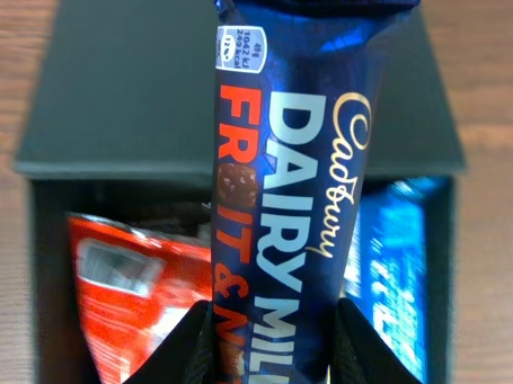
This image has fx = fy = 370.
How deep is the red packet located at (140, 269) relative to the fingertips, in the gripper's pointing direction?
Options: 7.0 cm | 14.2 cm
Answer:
7.0 cm
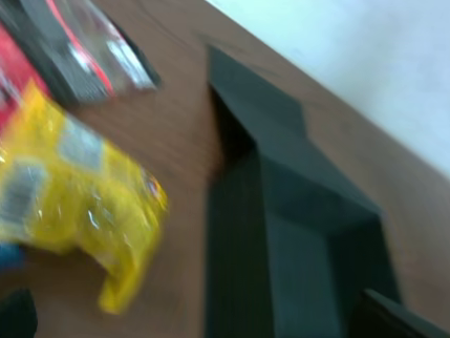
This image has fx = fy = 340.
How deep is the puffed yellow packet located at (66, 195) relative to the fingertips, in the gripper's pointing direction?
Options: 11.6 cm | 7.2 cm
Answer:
11.6 cm
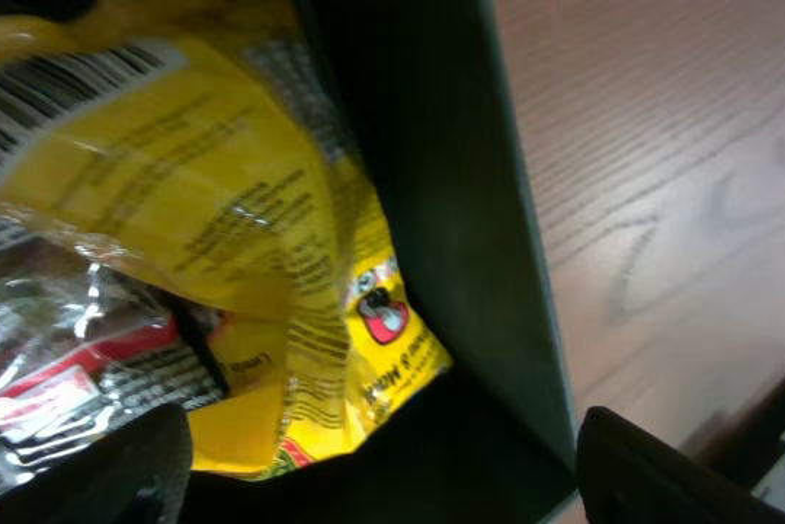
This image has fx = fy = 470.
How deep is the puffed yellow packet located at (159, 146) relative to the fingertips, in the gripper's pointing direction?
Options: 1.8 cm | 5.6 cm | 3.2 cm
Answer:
1.8 cm
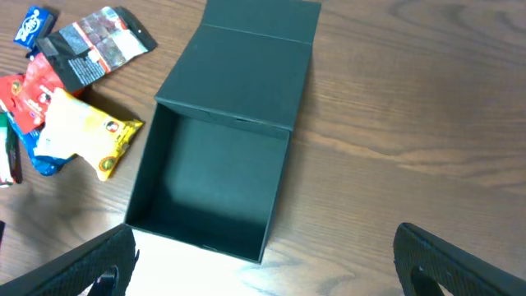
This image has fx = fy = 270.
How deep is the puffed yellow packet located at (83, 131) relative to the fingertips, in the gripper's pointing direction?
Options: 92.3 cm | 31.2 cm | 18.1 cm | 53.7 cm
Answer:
31.2 cm
